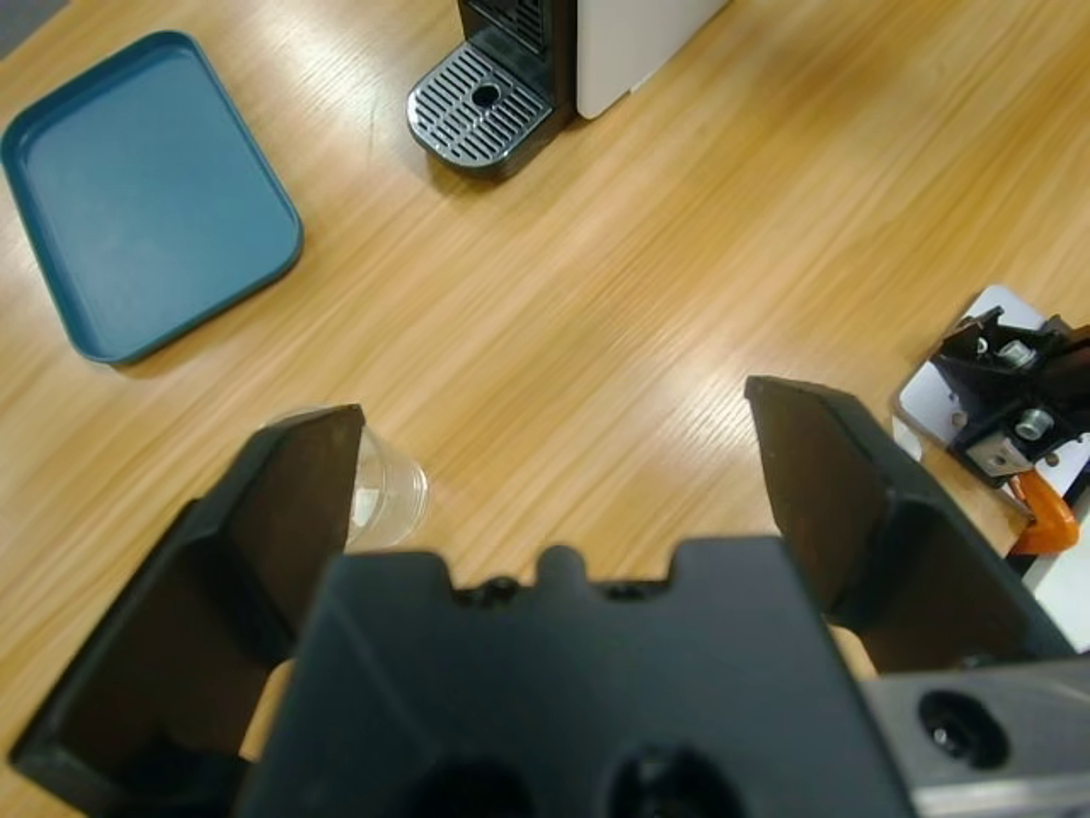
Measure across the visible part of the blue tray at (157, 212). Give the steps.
Actual span ≈ 17.2 cm
Opposite edges: (38, 257), (249, 135)
Span in the image = √((249 − 38)² + (257 − 135)²) = 244 px
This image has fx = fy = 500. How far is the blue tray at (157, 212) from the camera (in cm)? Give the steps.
Depth = focal length × actual span ÷ span in the image = 500 × 17.2 ÷ 244 = 35.2 cm
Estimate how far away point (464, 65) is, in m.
0.341
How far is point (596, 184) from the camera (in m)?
0.353
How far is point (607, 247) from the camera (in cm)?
34.4
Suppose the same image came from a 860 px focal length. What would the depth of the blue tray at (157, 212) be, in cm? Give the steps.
Depth = focal length × actual span ÷ span in the image = 860 × 17.2 ÷ 244 = 60.6 cm
